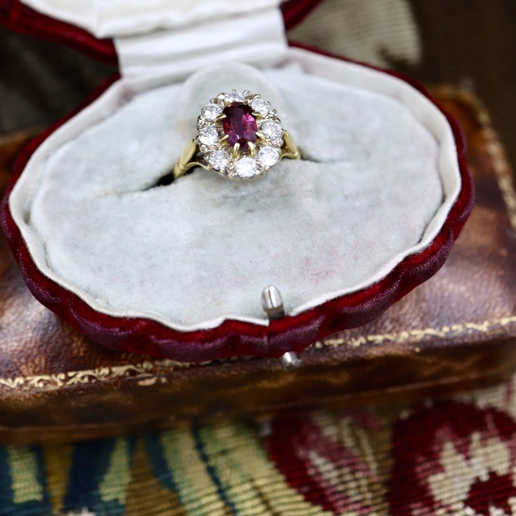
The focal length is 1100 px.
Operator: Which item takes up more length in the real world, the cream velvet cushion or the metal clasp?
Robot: cream velvet cushion
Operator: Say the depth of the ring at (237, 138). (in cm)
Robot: 15.1
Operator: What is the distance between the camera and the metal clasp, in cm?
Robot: 14.0
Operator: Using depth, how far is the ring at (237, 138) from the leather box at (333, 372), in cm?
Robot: 3.9
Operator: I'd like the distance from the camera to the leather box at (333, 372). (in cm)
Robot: 16.1
